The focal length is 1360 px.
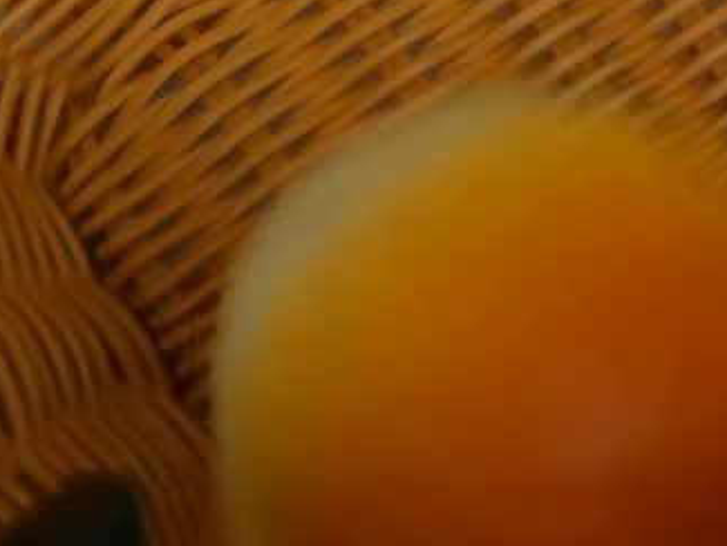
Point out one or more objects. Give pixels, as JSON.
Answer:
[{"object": "orange-red peach", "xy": [508, 397]}]

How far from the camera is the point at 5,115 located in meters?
0.23

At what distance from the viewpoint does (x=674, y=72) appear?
241 mm

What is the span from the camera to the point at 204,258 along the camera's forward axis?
238 millimetres

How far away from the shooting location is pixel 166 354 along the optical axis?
9.30 inches

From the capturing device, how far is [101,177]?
24.0cm

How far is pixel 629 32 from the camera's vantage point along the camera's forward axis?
9.54 inches

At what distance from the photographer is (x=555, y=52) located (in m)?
0.24
